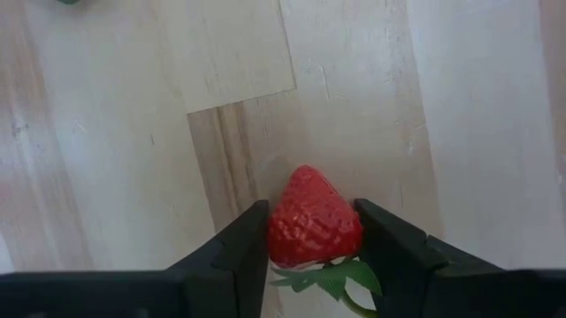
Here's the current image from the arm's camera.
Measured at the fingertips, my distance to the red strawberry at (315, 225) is 2.0 centimetres.
